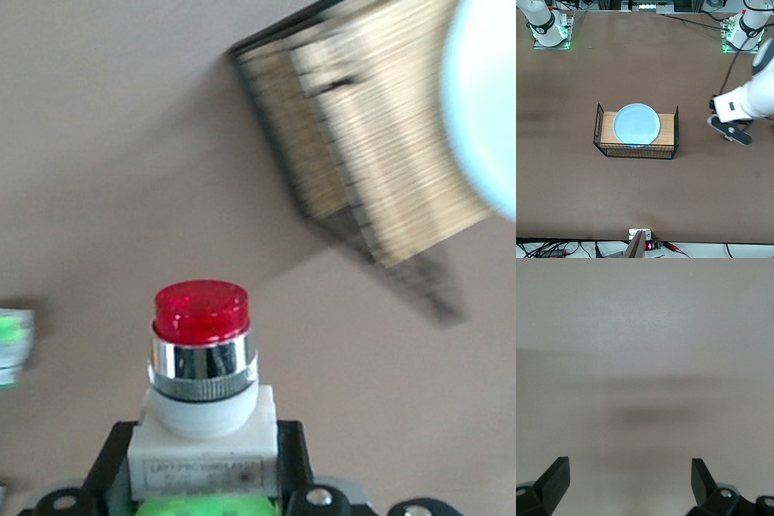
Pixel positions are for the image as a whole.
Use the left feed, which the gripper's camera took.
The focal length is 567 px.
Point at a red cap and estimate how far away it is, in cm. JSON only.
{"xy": [202, 313], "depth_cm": 13.6}
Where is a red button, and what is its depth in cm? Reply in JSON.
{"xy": [203, 366], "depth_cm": 13.6}
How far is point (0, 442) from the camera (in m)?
0.502
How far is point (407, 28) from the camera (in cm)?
30.4
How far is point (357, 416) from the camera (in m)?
0.566
